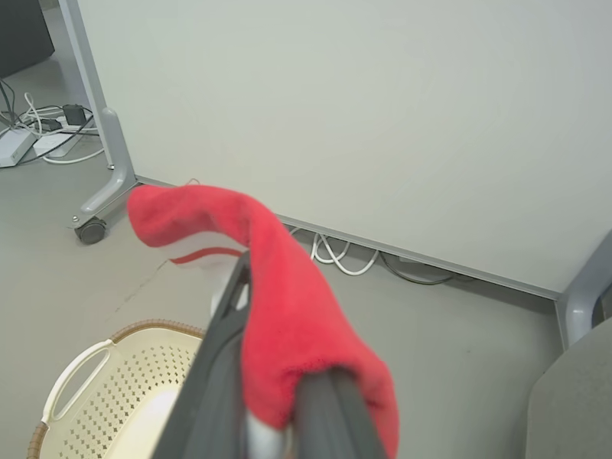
The distance between the camera and the point at column 346, row 165 comes out to 66.4 cm.
Comparing how far the point at column 42, row 105 and the point at column 402, row 175 are from the camera, the farther is the point at column 42, row 105.
A straight line from the point at column 383, row 323 to the point at column 402, row 175 would be 27.0 cm long.
From where the picture was taken, the point at column 574, row 14 is about 44.2 cm away.
Of the point at column 286, row 97 and the point at column 431, row 33, the more distant from the viewpoint is the point at column 286, row 97.
The estimated depth of the point at column 383, row 323 from the camera is 69.7 cm.
